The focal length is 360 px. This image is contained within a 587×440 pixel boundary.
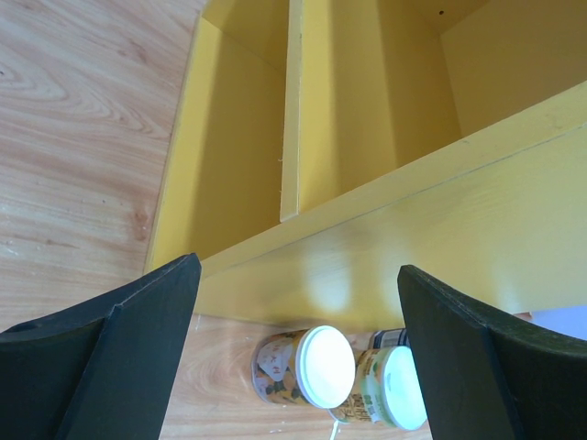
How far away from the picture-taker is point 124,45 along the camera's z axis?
13.67 inches

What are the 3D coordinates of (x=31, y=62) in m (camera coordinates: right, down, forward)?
(-0.214, -0.129, 0.283)

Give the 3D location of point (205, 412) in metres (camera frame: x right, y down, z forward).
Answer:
(-0.077, 0.157, 0.294)

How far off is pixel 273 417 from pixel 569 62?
0.427m

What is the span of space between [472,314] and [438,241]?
7.5 centimetres

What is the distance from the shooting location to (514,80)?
1.176ft

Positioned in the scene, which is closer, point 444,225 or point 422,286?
point 422,286

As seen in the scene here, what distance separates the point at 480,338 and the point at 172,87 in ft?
1.245

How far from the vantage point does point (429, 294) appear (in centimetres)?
11.2

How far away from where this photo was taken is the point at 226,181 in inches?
14.59

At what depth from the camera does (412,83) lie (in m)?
0.345

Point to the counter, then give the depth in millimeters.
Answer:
(385, 275), 210 millimeters

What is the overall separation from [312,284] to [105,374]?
0.155 metres

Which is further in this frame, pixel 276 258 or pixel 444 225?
pixel 276 258

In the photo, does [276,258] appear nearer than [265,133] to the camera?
Yes

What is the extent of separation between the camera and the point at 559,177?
0.111 m

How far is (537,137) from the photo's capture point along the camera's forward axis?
9.8 cm

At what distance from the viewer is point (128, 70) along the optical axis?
342mm
